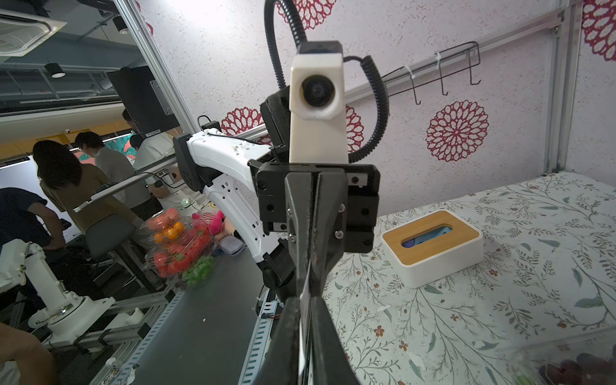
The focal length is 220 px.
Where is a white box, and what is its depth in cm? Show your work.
Location: (433, 246)
Opposite edges: (423, 216), (447, 275)
Span in pixels = √((447 − 423)² + (275 − 216)²) = 64 px
Real span ≈ 13.7 cm
Depth = focal length × real span / span in pixels = 220 × 13.7 / 64 = 47.1 cm
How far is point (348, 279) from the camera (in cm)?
54.0
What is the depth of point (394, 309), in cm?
43.5
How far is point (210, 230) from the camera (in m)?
0.84
